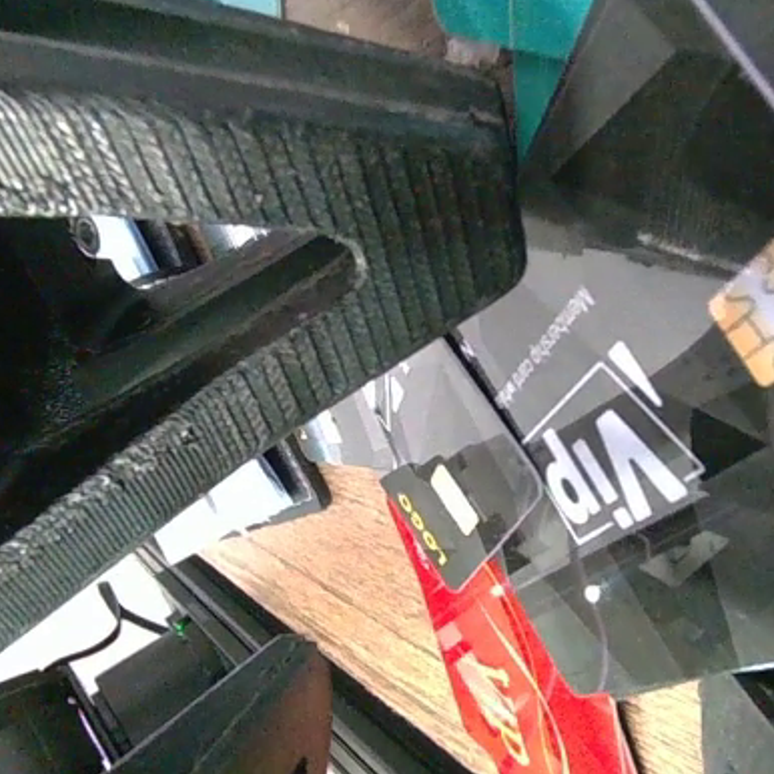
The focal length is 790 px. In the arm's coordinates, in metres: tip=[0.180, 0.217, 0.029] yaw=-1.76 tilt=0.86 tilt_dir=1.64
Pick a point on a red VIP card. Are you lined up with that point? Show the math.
Red VIP card: at (556, 740)
Going straight down, the gripper lands at: (609, 612)
Offset right in the image ≈ -0.014 m
Offset up in the image ≈ -0.055 m
Image right, in the arm's axes = (cos(yaw), sin(yaw)) = (cos(-1.76), sin(-1.76)) = (-0.188, -0.982)
Image up, in the arm's axes = (-sin(yaw), cos(yaw)) = (0.982, -0.188)
Move = offset right × image right + offset up × image up = -0.014 × (-0.188, -0.982) + (-0.055) × (0.982, -0.188) = (-0.051, 0.024) m
New position = tip + move = (0.180, 0.217) + (-0.051, 0.024) = (0.129, 0.241) m
Distance to move = √((-0.051)² + 0.024²) = 0.056 m
Lined up (within 0.02 m)? 0.056 ≥ 0.02, so no
